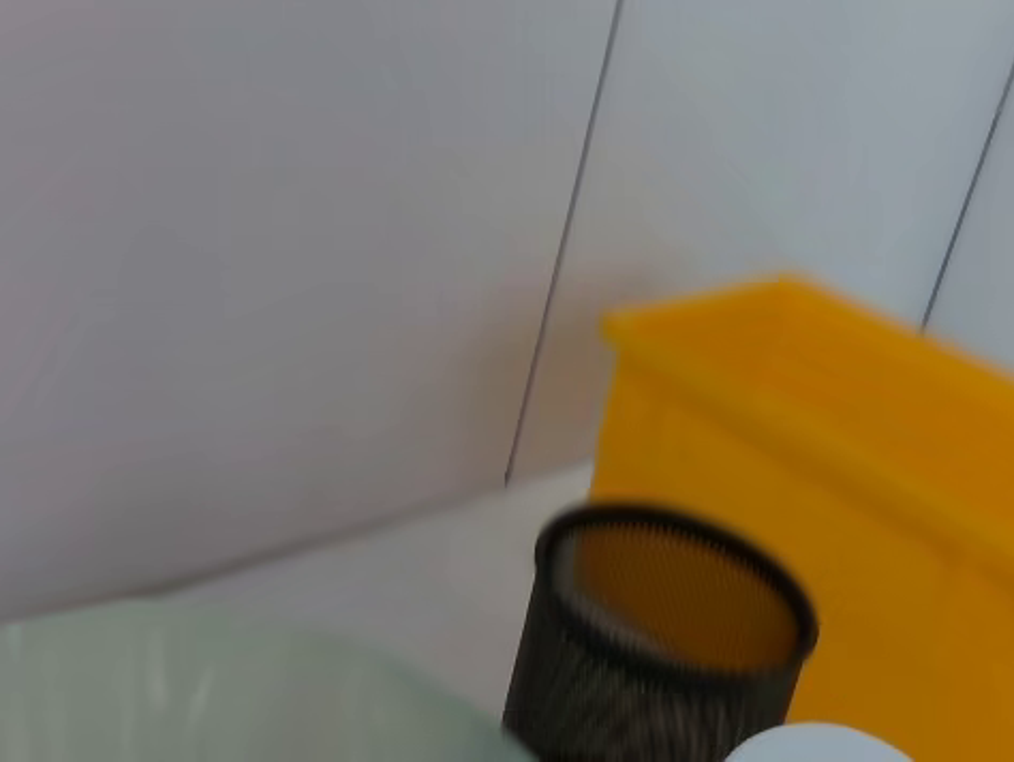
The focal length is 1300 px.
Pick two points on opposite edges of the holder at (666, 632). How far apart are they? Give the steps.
Physical size ≈ 7.6 cm
Edge pixels: (526, 619), (799, 674)
Size in pixels = √((799 - 526)² + (674 - 619)²) = 278 px
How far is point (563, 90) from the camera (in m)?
0.541
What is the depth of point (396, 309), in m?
0.522
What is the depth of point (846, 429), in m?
0.585
